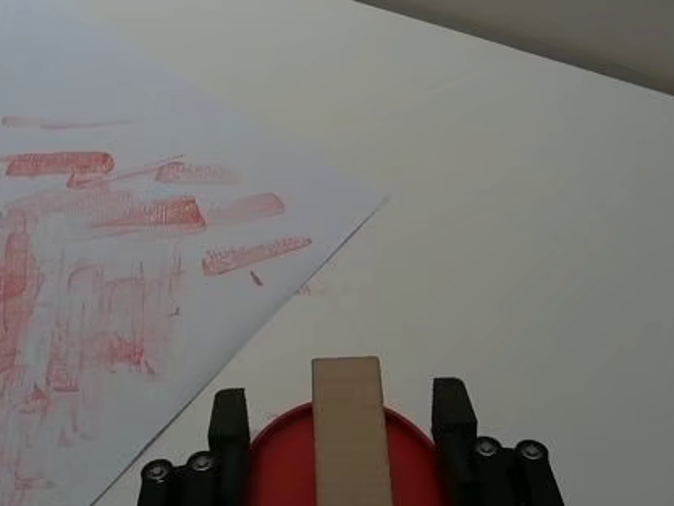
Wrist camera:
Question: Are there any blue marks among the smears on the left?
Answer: No, the smears are all reddish.

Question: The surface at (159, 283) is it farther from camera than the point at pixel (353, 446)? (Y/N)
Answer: Y

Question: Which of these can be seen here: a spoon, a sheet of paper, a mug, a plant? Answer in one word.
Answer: Paper

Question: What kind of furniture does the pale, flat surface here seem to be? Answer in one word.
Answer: Table

